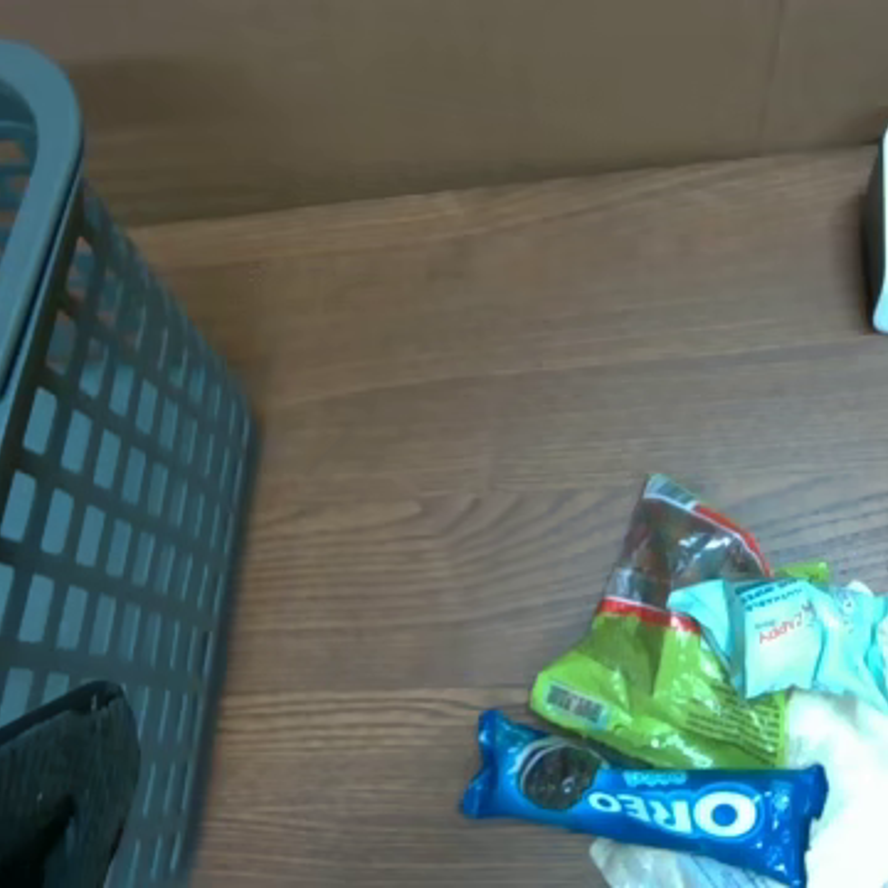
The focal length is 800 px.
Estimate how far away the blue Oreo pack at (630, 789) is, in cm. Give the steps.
Physical span ≈ 17.4 cm
Opposite edges: (481, 758), (807, 826)
Span in pixels = √((807 - 481)² + (826 - 758)²) = 333 px
Distance from the camera = focal length · physical span / span in pixels = 800 · 17.4 / 333 = 41.8 cm
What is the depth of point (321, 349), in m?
0.592
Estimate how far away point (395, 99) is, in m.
0.557
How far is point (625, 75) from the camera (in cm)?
53.8
